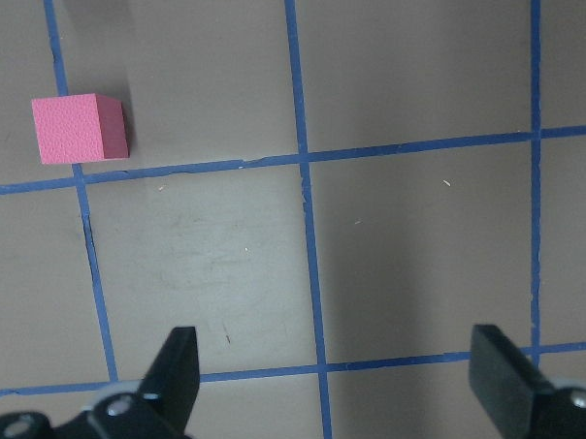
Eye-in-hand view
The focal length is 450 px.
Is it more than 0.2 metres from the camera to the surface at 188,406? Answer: No.
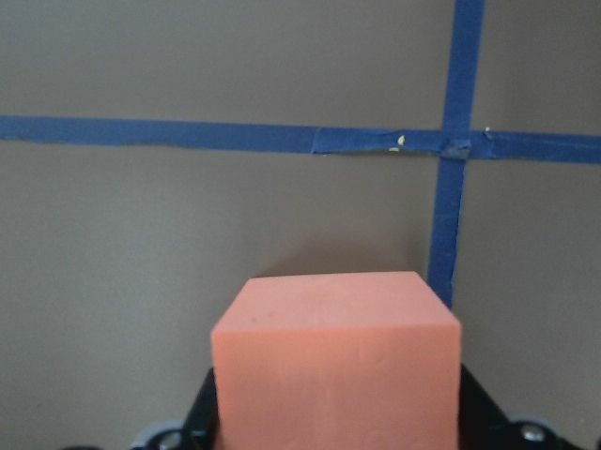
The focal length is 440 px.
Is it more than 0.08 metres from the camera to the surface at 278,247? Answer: Yes.
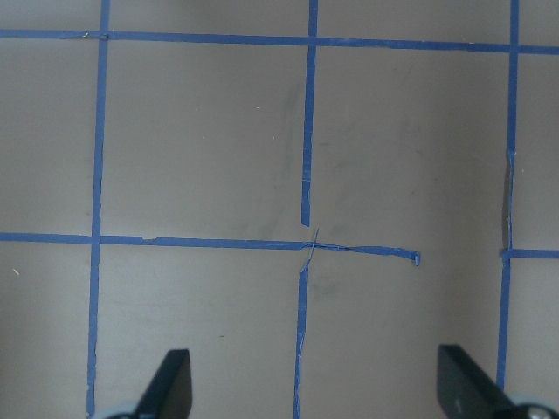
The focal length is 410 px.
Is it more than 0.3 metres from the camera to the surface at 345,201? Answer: Yes.
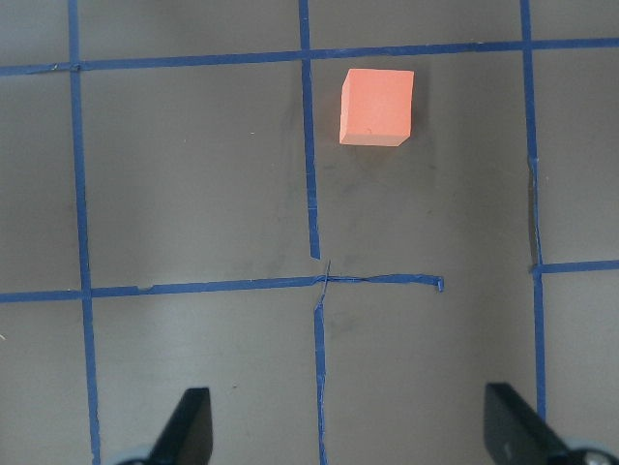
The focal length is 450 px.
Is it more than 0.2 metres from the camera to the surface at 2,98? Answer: Yes.
